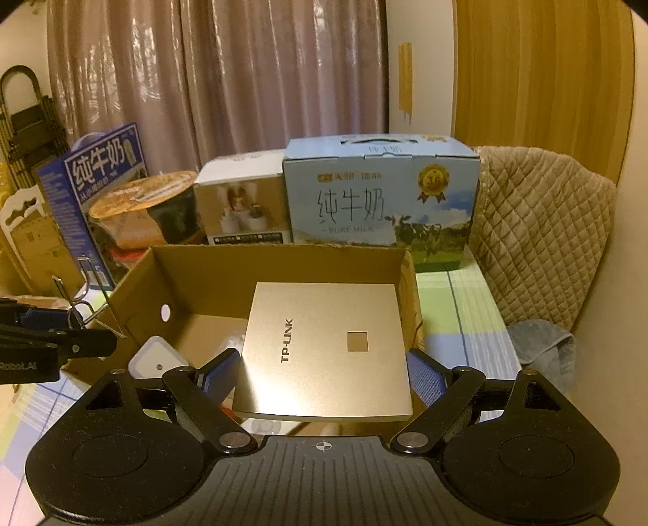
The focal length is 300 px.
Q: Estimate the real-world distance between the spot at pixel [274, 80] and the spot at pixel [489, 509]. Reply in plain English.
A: Measured in 3D, the distance from the spot at pixel [274, 80] to the spot at pixel [489, 509] is 139.9 cm.
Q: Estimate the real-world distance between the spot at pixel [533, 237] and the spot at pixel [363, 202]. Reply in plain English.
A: Measured in 3D, the distance from the spot at pixel [533, 237] to the spot at pixel [363, 202] is 38.6 cm.
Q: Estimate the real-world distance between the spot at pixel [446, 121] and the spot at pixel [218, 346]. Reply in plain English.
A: Measured in 3D, the distance from the spot at pixel [446, 121] to the spot at pixel [218, 346] is 55.1 cm.
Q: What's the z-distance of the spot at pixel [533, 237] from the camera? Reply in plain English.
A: Along the camera's viewing axis, the spot at pixel [533, 237] is 50.3 cm out.
